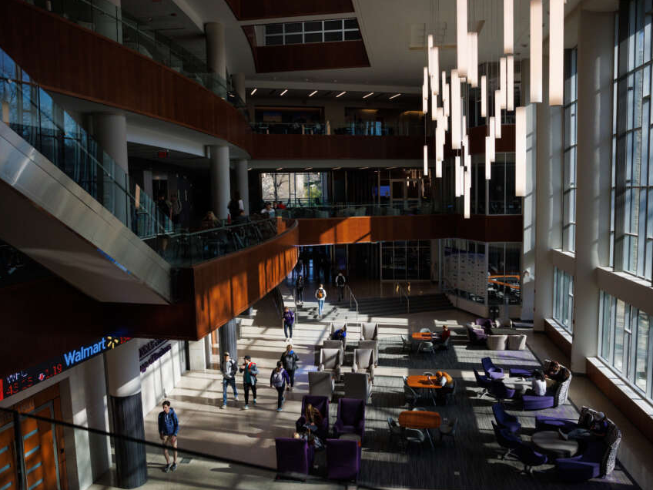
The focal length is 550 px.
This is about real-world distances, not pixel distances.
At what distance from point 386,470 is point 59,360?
6556mm

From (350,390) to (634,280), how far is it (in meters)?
7.81

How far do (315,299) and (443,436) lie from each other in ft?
53.0

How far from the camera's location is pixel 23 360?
7159 mm

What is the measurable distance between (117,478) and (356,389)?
10.4 meters

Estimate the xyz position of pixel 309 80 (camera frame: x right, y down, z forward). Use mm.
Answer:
(-901, -8584, 28951)

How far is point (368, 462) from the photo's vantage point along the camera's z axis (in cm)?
1152

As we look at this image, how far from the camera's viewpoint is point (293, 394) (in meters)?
15.8

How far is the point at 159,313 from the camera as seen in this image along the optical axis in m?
9.34

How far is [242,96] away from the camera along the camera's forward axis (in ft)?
86.8

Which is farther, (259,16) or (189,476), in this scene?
(259,16)

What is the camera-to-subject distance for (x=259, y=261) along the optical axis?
43.8ft

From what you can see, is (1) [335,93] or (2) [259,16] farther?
(1) [335,93]

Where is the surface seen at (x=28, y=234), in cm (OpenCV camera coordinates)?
(-367, -13, 683)

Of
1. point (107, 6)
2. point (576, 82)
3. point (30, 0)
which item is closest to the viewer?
point (30, 0)

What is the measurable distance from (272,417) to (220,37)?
12082mm

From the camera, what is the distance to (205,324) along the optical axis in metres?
9.68

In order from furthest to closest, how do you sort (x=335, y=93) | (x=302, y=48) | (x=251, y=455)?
(x=335, y=93)
(x=302, y=48)
(x=251, y=455)

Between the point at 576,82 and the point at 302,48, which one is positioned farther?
the point at 302,48

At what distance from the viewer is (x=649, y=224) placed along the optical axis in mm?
14021

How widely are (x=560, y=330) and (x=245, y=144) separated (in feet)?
46.9

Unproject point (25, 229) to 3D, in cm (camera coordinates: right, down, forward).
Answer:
(-363, -18, 670)

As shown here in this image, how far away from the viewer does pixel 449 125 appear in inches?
1165
